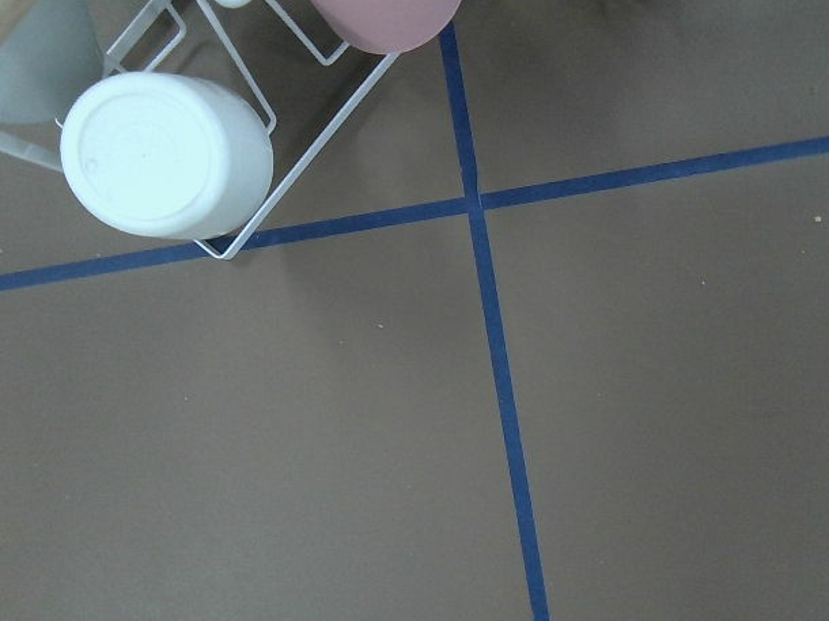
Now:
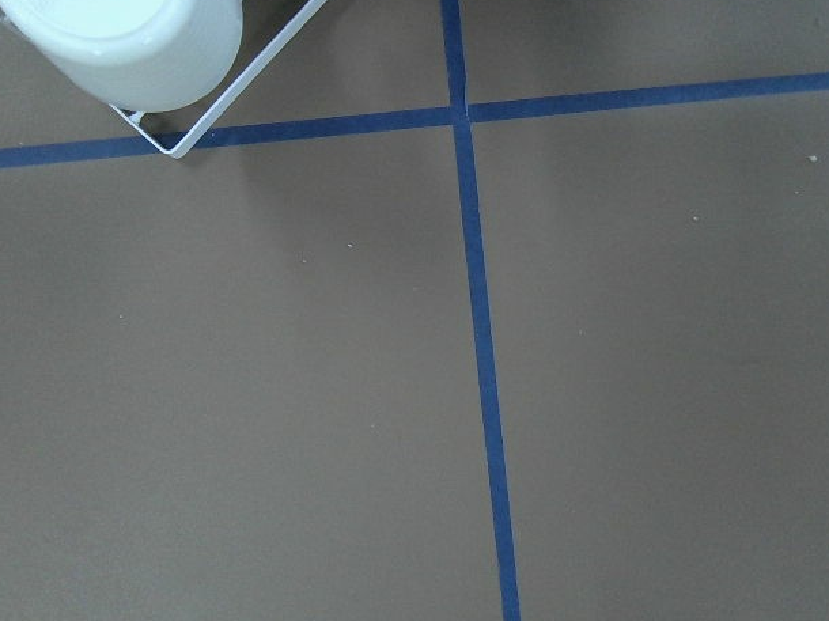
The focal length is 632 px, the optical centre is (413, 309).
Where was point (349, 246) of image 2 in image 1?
[380, 327]
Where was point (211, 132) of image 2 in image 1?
[255, 235]
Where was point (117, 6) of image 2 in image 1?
[166, 189]
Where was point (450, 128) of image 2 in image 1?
[466, 216]
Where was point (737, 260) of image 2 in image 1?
[747, 320]
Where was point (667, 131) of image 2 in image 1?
[670, 204]
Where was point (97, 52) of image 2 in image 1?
[152, 226]
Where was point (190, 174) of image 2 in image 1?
[239, 272]
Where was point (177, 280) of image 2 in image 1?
[232, 365]
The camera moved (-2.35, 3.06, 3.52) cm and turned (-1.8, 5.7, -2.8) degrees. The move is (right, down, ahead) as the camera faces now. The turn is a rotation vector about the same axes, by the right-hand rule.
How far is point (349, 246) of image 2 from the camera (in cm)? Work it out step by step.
Match in image 1: (380, 327)
Lens distortion: small
Corrected for the turn = (380, 327) rotated by (1.8, -5.7, 2.8) degrees = (316, 304)
Parallax in y = 304 − 246 = 58 px
Pixels from centre = 304 − 309 = -5 px
Depth = (focal length × move down − pixels from centre × move ahead) / parallax = (632 × 3.06 − (-5) × 3.52) / 58 = (1933.92 − (-17.6)) / 58 = 1951.52 / 58 = 33.6 cm
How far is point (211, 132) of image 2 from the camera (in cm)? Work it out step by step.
Match in image 1: (255, 235)
Lens distortion: small
Corrected for the turn = (255, 235) rotated by (1.8, -5.7, 2.8) degrees = (190, 203)
Parallax in y = 203 − 132 = 71 px
Pixels from centre = 203 − 309 = -106 px
Depth = (focal length × move down − pixels from centre × move ahead) / parallax = (632 × 3.06 − (-106) × 3.52) / 71 = (1933.92 − (-373.12)) / 71 = 2307.04 / 71 = 32.5 cm
